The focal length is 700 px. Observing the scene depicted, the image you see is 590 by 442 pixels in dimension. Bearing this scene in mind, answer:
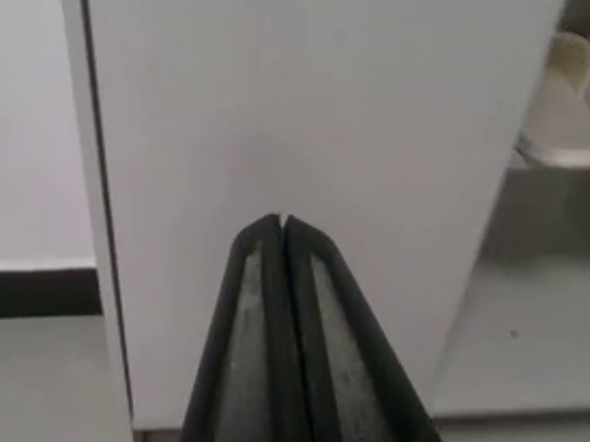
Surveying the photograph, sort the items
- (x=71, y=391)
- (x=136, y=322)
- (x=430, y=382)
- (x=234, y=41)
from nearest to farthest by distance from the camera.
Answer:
1. (x=234, y=41)
2. (x=136, y=322)
3. (x=430, y=382)
4. (x=71, y=391)

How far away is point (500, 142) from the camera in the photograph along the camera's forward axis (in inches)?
15.70

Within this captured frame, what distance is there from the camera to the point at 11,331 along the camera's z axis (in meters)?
0.725

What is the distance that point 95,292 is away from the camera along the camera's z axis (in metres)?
0.735

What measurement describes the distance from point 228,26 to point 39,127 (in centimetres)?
35.1

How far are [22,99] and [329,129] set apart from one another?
1.131 feet

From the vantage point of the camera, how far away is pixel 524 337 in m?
0.628

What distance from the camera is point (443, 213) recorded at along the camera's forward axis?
425 millimetres

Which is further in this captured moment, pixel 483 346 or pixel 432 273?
pixel 483 346

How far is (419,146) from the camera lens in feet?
1.280

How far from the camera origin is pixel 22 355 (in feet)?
2.306

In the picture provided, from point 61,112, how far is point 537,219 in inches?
18.83

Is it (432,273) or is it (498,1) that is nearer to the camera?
(498,1)

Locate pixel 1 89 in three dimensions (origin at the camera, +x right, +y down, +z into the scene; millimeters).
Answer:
(-253, -113, 588)

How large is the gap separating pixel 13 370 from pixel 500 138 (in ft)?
1.748

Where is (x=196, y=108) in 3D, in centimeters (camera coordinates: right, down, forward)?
(-5.0, -5.5, 34.7)

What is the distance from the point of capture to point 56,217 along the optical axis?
0.678 meters
